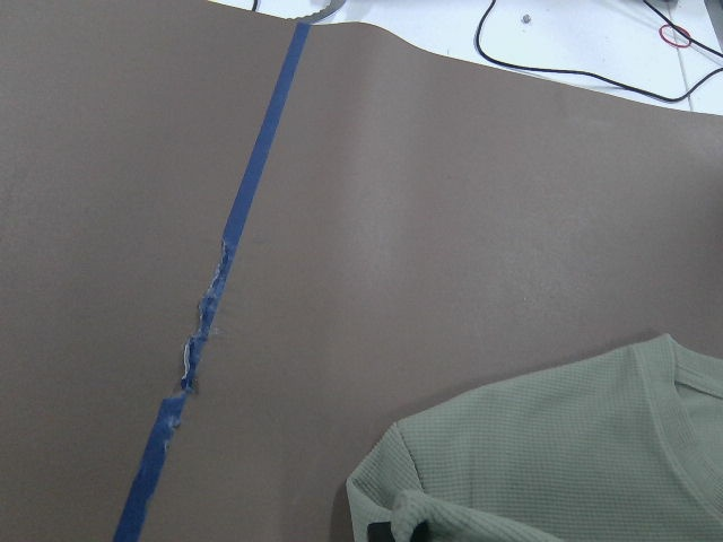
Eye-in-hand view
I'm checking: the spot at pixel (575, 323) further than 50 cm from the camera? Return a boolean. False
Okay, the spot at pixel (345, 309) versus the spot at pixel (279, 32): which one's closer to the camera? spot at pixel (345, 309)
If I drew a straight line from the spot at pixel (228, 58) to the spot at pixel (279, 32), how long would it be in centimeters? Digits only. 4.7
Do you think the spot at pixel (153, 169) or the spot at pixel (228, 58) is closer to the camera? spot at pixel (153, 169)
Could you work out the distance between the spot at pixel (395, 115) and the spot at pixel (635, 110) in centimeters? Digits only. 19.0
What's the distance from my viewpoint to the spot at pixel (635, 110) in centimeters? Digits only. 39.9
